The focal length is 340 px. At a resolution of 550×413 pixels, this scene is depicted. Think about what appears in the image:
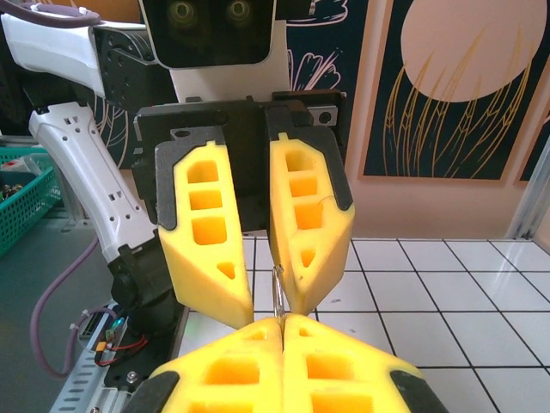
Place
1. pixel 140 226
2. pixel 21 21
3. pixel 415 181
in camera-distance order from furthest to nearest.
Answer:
pixel 415 181 > pixel 140 226 > pixel 21 21

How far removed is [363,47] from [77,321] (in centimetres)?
64.8

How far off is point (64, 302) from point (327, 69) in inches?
23.63

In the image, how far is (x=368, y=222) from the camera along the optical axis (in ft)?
2.559

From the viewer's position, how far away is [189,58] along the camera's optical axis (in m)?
0.129

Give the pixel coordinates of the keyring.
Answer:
[278, 294]

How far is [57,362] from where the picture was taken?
1.446ft

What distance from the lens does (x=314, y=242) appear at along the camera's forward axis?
0.355ft

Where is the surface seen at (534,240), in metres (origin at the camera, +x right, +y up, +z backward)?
(0.599, -0.070, -0.774)

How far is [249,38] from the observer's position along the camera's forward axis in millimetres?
124

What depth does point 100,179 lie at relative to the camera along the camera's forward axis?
0.405 metres

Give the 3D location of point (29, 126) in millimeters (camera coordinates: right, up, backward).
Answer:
(-287, 98, -393)

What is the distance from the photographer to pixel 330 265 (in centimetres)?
11.0

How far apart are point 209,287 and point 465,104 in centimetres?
72.7

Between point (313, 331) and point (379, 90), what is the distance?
2.144 feet

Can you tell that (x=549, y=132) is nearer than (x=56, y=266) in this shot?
No

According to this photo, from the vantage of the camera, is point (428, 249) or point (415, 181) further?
point (415, 181)

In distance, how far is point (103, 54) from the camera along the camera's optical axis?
255 mm
